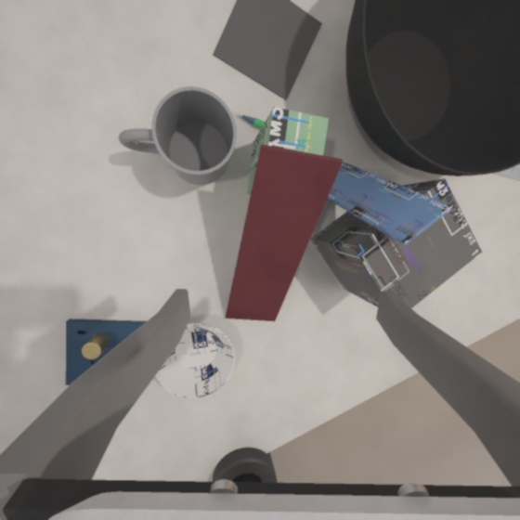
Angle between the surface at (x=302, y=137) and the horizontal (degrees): 0°
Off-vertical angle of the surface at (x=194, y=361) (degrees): 90°
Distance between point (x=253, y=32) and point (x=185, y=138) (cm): 14 centimetres
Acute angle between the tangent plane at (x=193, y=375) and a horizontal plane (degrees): 53°
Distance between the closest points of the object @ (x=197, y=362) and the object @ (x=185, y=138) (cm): 16 centimetres
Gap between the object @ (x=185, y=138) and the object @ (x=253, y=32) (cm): 7 centimetres
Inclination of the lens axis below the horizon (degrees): 77°
